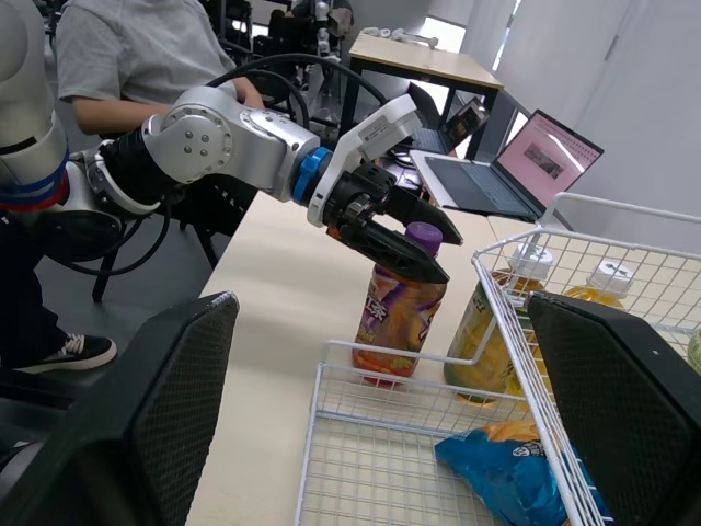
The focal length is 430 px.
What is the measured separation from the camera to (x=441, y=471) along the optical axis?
0.329m

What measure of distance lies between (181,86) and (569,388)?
1142 mm

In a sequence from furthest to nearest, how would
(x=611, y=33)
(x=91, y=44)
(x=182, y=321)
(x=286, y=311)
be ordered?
(x=611, y=33)
(x=91, y=44)
(x=286, y=311)
(x=182, y=321)

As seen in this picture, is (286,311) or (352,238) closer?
(352,238)

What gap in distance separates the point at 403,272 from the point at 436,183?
858mm

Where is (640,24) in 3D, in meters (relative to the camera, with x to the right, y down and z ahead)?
(0.751, -0.626, 1.105)

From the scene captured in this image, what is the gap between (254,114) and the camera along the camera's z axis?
0.343 meters

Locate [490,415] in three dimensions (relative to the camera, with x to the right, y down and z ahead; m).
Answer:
(0.122, 0.134, 0.377)

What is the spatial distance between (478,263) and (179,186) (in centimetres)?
25.3

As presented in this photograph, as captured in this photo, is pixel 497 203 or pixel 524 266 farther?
pixel 497 203

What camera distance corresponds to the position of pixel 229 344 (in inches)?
3.95

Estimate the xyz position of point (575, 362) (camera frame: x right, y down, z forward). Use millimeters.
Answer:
(44, 19, 83)

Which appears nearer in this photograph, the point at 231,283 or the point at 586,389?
the point at 586,389

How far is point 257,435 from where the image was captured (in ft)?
1.071

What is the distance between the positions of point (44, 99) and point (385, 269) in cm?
26.4

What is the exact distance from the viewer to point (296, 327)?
43.7 centimetres

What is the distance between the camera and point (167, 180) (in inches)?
13.87

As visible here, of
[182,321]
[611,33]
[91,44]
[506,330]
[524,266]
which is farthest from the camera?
[611,33]

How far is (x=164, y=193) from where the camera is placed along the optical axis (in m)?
0.364

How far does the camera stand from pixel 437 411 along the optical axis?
0.376 metres

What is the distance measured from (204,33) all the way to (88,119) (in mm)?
363

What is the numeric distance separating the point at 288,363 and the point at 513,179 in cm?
100.5

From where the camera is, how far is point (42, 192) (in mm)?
324
